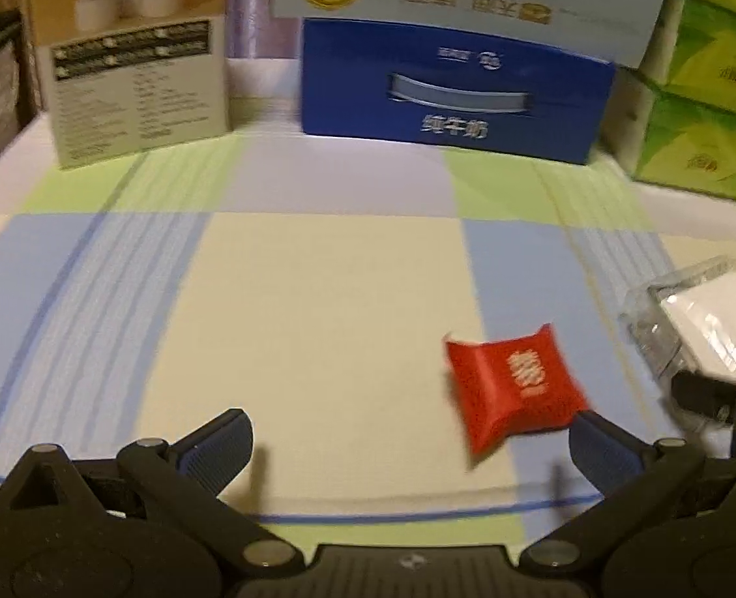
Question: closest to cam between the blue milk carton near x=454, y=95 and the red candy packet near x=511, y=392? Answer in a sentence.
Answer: The red candy packet sits closer.

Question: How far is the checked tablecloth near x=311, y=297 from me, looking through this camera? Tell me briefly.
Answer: Approximately 8.9 inches.

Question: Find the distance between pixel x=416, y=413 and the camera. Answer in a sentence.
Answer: I'd estimate 7.3 inches.

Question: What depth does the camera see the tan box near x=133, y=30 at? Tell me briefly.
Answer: Close to 9.7 inches.

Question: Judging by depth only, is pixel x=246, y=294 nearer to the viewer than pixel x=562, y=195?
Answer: yes

